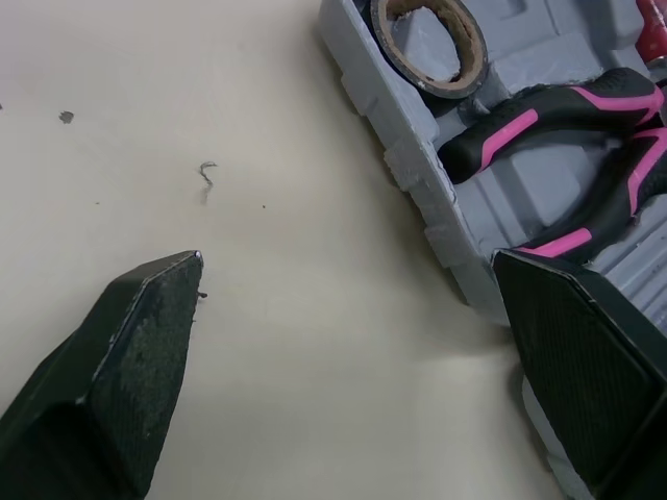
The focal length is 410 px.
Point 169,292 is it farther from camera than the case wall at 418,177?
No
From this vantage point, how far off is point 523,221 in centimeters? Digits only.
13
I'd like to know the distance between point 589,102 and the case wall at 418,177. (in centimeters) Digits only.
7
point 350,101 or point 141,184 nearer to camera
point 141,184
